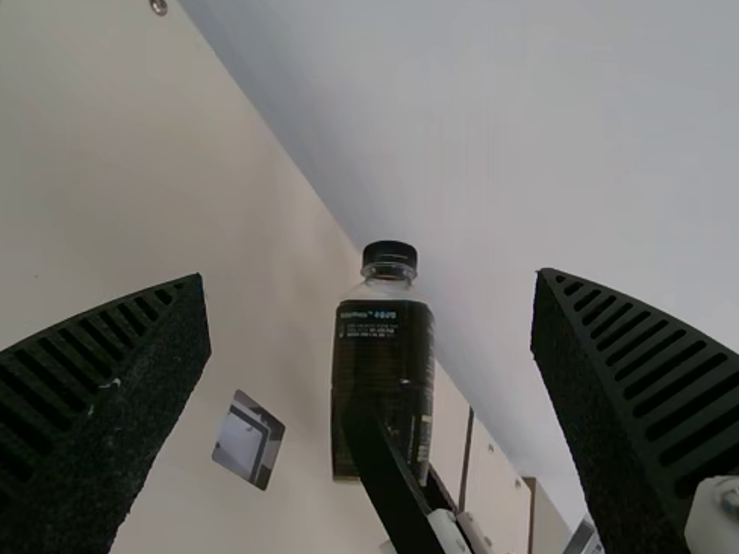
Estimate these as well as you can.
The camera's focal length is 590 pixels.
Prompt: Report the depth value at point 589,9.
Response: 41.0 cm

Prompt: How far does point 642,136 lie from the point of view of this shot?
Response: 48.1 cm

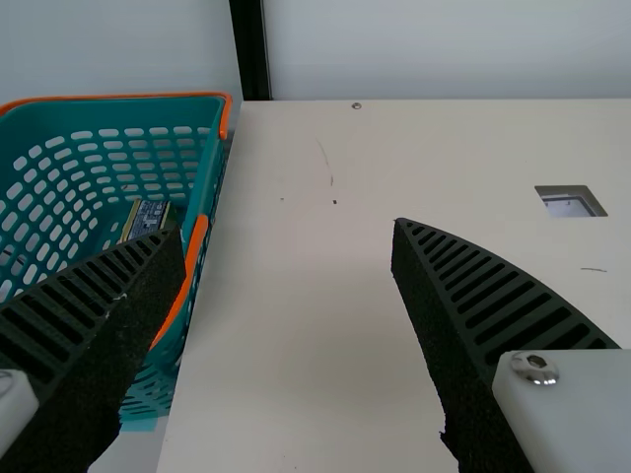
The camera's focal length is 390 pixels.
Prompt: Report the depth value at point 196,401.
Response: 29.8 cm

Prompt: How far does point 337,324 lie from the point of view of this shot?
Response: 34.2 cm

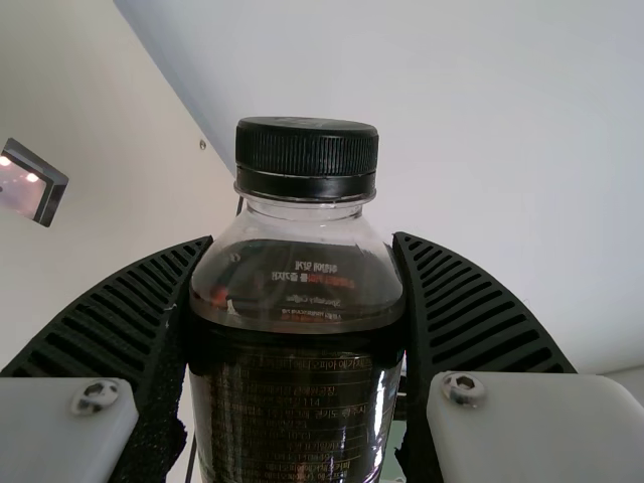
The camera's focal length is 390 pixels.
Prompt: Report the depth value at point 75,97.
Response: 38.6 cm

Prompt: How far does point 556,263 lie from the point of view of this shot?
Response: 99.7 cm

